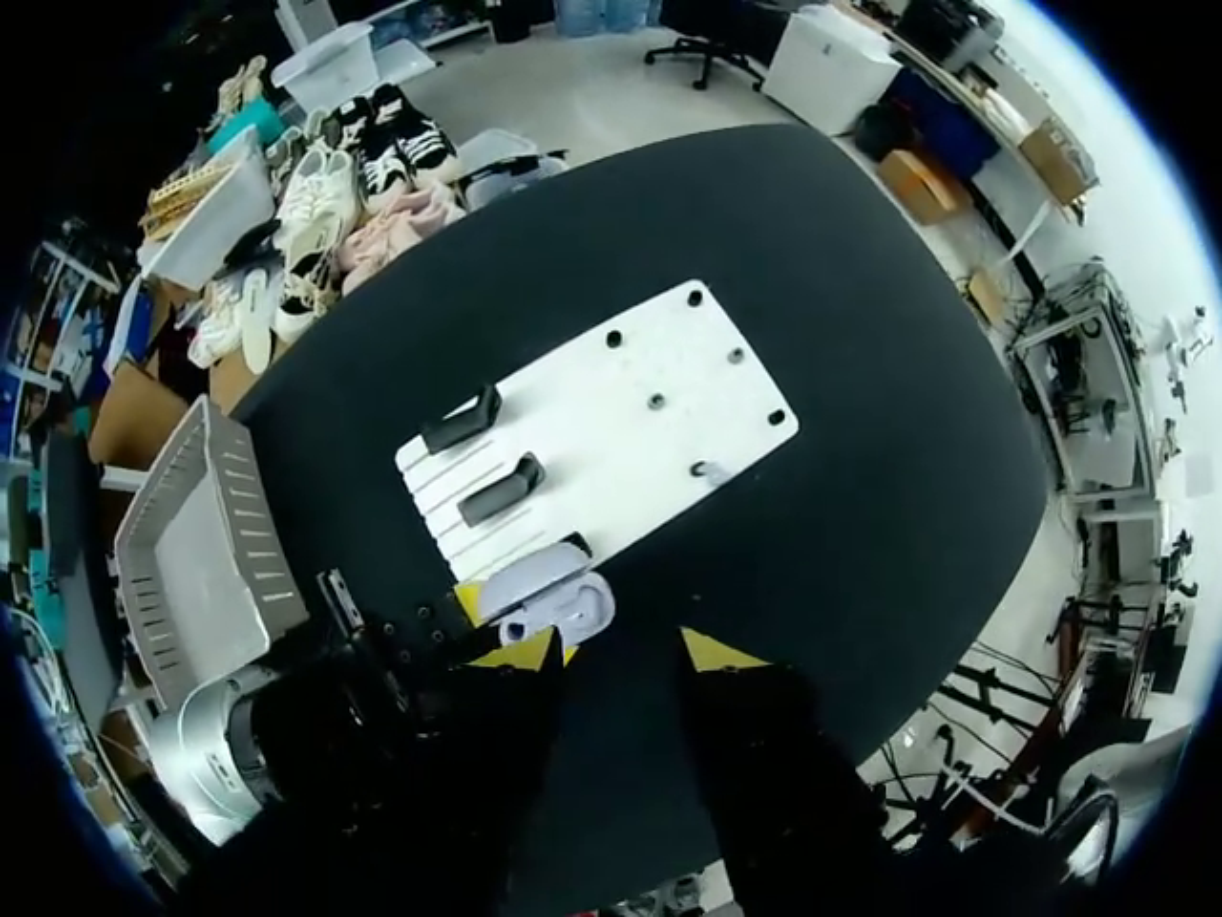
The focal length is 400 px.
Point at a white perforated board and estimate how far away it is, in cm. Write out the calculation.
Pixel: (617, 449)
Edge pixels: (543, 358), (647, 534)
Size in pixels = √((647 - 543)² + (534 - 358)²) = 204 px
True size ≈ 15.9 cm
Depth = focal length · true size / size in pixels = 400 · 15.9 / 204 = 31.2 cm
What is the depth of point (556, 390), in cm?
30.3
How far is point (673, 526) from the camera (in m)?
0.307
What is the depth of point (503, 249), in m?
0.321
